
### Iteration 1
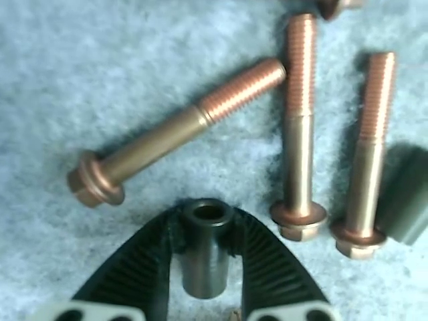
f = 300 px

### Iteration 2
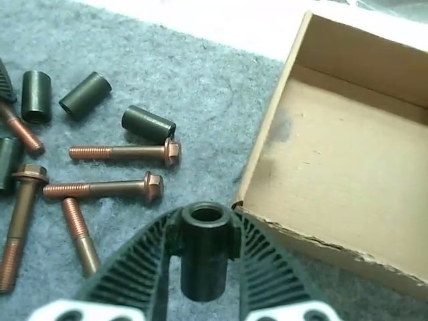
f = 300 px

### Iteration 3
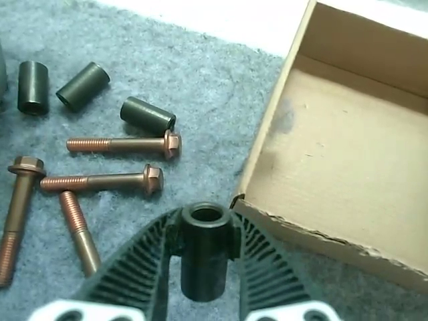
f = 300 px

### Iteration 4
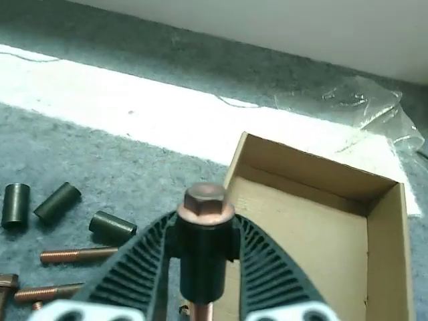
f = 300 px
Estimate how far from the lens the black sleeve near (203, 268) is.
I'd say 4.4 inches.
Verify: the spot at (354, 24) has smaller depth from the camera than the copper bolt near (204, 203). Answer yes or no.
No
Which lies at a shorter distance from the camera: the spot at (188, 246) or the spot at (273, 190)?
The spot at (188, 246), I think.
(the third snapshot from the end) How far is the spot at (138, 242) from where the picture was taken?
3.9 inches.
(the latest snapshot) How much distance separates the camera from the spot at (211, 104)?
13.9 inches from the camera.
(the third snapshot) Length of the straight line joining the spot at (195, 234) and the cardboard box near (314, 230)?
Around 2.6 inches.
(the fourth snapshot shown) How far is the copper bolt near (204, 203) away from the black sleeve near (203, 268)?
My estimate is 1.0 inches.
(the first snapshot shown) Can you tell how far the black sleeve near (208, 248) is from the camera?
The camera is 3.9 inches from the black sleeve near (208, 248).
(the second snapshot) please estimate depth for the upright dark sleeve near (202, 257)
About 4.3 inches from the camera.
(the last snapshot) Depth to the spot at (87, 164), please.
Roughly 11.2 inches.
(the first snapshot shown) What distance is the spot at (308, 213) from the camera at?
About 4.0 inches from the camera.
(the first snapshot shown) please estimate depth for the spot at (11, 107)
Its depth is about 3.6 inches.
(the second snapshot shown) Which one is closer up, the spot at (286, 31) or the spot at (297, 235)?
The spot at (297, 235), I think.
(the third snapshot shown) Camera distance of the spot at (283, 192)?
Maybe 7.9 inches.
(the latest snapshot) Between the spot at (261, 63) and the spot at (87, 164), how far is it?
I'd say 10.1 inches.
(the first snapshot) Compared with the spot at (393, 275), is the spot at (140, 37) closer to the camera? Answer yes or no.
Yes
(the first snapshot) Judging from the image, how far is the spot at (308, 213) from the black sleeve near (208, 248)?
Just about 1.4 inches.
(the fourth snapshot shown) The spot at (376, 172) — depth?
Its depth is about 13.0 inches.
